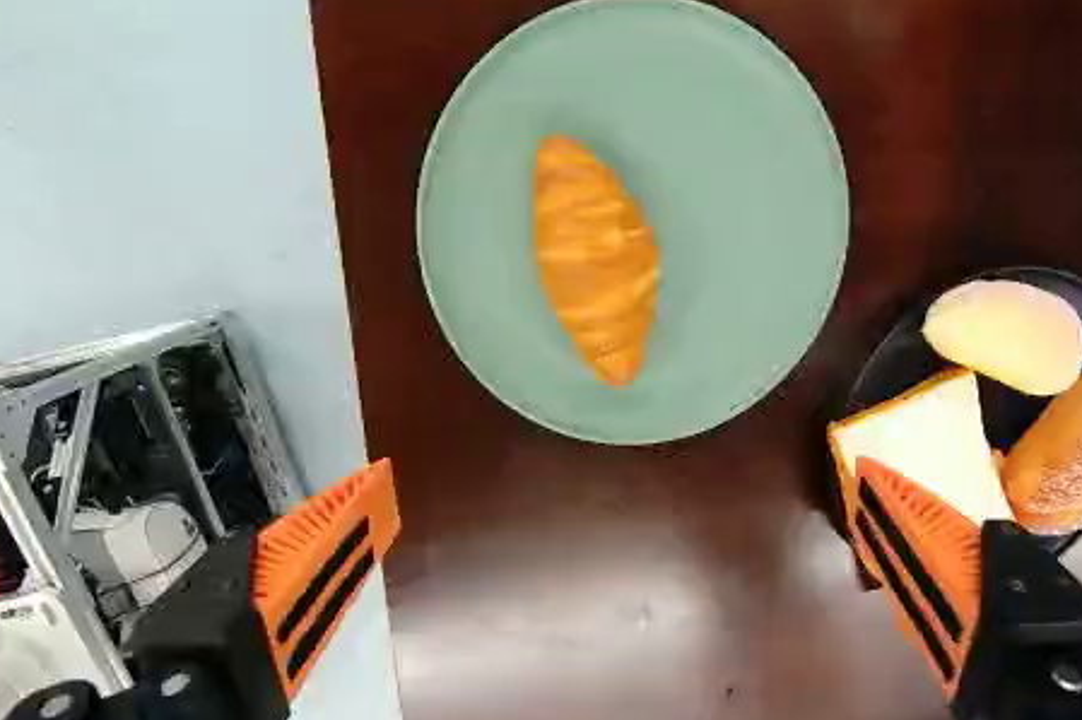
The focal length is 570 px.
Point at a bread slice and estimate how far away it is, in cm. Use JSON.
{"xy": [931, 444], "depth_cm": 37.3}
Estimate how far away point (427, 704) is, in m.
0.396
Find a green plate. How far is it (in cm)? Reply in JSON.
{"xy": [753, 227], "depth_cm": 34.5}
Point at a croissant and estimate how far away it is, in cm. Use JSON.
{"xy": [596, 261], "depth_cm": 30.2}
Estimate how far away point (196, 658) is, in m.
0.104
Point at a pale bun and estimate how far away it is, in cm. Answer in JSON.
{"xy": [1006, 331], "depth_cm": 34.9}
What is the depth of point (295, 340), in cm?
99.7
